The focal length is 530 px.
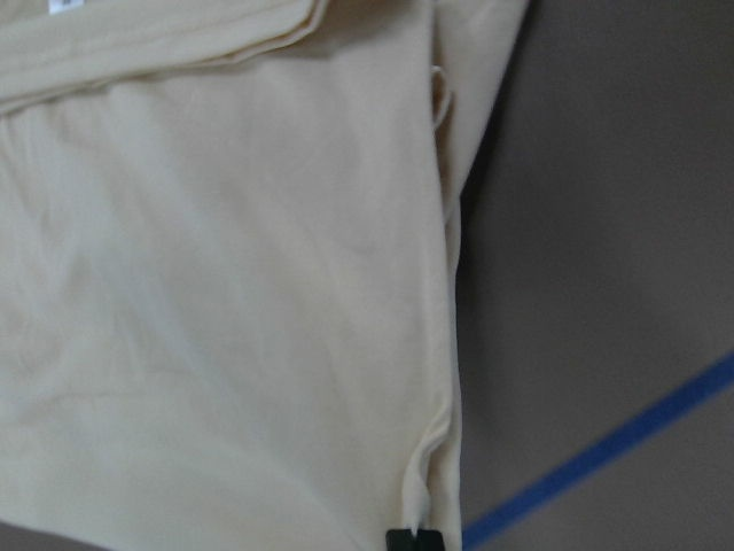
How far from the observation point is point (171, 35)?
236mm

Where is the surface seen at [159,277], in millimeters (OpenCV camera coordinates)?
(-98, 2, 250)

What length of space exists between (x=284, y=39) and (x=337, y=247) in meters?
0.09

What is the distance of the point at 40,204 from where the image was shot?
270 mm

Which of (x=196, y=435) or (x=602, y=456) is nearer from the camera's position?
(x=602, y=456)

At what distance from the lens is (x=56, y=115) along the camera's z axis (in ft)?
0.86

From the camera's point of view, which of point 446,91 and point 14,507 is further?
point 14,507

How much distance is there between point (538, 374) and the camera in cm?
22.1

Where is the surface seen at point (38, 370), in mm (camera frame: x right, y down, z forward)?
(-175, 51, 281)

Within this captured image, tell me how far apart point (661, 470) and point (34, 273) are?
0.31 m

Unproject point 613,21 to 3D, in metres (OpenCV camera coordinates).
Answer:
(0.091, -0.094, 0.196)

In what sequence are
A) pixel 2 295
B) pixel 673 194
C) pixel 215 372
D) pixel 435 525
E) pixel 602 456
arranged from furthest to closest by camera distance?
1. pixel 2 295
2. pixel 215 372
3. pixel 602 456
4. pixel 673 194
5. pixel 435 525

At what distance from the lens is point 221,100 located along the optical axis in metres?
0.24

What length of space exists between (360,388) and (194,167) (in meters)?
0.12

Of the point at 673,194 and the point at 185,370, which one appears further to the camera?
the point at 185,370

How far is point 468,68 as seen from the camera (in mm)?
208

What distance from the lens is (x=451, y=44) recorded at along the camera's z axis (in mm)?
208

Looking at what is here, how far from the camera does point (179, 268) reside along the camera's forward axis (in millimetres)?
247

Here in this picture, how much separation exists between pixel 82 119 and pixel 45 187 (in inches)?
1.61

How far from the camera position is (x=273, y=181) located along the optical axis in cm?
23.1

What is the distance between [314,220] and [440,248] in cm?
5.7

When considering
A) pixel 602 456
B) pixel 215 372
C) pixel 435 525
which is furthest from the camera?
pixel 215 372

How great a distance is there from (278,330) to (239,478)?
0.08m
